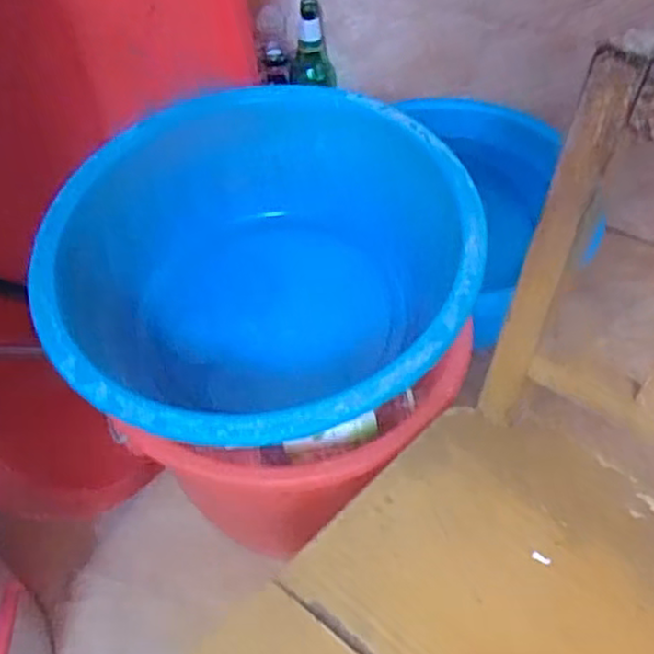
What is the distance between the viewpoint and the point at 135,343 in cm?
62.8

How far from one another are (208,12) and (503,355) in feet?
2.850

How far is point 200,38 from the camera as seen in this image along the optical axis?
1.165 metres

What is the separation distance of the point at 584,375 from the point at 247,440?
0.222 metres

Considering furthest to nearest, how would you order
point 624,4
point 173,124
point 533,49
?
1. point 533,49
2. point 624,4
3. point 173,124

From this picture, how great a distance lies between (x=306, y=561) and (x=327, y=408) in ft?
0.334

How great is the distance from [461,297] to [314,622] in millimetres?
240

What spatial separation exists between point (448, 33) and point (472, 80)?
3.17 inches

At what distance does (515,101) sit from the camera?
1065 millimetres

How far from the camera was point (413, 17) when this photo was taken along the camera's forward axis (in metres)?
1.037

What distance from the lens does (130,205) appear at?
0.652 metres

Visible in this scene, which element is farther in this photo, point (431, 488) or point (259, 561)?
point (259, 561)

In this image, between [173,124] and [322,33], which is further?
[322,33]

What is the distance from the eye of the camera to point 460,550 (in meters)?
0.482

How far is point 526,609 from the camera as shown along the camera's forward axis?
45.7 cm

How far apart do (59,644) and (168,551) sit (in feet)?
0.469

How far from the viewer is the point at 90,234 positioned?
0.620m

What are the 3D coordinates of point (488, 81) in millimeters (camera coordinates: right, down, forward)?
(237, -360, 1063)

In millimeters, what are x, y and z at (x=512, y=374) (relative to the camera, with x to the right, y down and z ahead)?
(127, 33, 499)

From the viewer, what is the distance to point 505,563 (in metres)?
0.477

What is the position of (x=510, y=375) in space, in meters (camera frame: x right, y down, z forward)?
(0.126, 0.033, 0.501)

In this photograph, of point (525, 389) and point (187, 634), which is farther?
point (187, 634)

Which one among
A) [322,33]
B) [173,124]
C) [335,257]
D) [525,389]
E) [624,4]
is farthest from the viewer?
[322,33]
